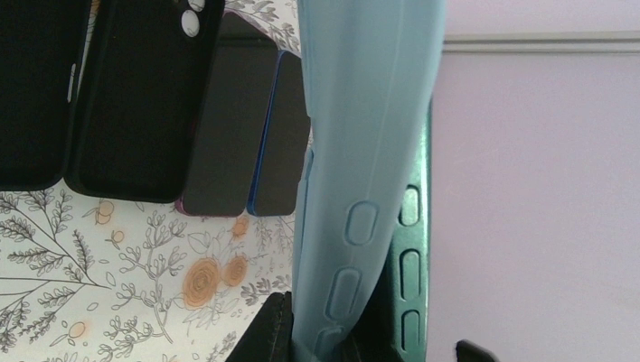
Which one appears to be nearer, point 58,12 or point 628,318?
point 58,12

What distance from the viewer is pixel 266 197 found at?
0.346 m

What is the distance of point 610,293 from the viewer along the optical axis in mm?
646

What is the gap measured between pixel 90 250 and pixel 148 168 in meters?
0.056

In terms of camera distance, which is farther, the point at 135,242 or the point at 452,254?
the point at 452,254

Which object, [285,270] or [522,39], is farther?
[522,39]

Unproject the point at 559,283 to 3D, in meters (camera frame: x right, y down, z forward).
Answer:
(0.407, 0.176, 0.678)

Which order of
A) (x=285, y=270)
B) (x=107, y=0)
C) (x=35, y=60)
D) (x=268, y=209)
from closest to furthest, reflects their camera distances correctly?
(x=35, y=60) < (x=107, y=0) < (x=268, y=209) < (x=285, y=270)

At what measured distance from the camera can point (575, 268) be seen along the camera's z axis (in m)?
0.669

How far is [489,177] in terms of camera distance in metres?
0.740

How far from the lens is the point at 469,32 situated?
0.750 metres

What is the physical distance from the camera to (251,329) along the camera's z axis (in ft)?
0.235

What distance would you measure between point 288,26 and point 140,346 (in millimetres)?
281

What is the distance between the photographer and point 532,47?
0.713 m

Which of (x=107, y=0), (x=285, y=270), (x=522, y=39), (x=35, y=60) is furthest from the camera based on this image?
(x=522, y=39)

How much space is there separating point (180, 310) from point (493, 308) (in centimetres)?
61.5

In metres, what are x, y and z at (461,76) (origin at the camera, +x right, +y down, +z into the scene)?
(0.280, -0.208, 0.777)

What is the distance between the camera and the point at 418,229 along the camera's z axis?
0.064m

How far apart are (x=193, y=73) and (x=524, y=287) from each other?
0.680 metres

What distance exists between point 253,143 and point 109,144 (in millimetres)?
124

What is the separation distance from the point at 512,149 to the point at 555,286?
24.9 centimetres

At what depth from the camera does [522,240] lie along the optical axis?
707 millimetres

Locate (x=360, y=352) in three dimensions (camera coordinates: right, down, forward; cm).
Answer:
(0.6, 2.8, 6.4)
